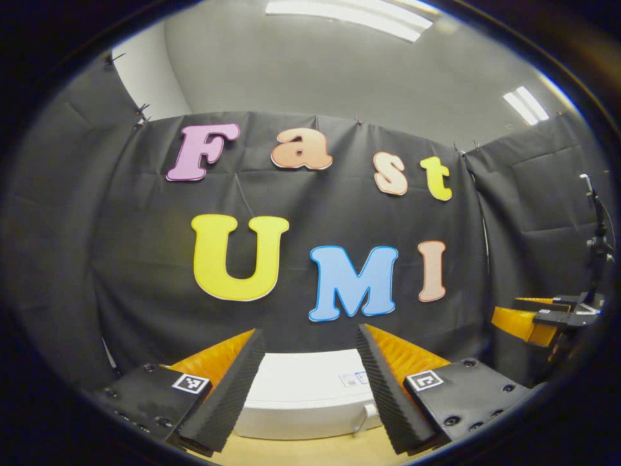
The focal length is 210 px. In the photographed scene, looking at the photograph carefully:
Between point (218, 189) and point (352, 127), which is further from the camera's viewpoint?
point (352, 127)

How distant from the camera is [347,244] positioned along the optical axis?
2.530 feet

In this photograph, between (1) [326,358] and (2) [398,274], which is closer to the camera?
(1) [326,358]

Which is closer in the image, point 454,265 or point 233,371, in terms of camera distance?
point 233,371

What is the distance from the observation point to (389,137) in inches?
39.10

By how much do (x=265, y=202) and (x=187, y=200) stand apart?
12.28 inches

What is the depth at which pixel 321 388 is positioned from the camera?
361 mm

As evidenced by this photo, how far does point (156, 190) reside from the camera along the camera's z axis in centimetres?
65.9

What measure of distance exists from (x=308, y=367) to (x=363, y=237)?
0.566 meters

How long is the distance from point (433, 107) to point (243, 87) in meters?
2.131

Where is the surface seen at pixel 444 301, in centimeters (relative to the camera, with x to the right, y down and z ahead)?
(63.5, 36.6, 78.1)

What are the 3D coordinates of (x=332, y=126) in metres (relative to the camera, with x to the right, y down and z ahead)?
(0.111, -0.614, 0.920)

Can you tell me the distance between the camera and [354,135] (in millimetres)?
930

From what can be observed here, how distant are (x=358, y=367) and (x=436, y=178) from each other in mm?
1094

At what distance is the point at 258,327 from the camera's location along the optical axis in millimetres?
621

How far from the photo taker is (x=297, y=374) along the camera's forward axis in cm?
43.0

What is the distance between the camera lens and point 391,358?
0.308ft
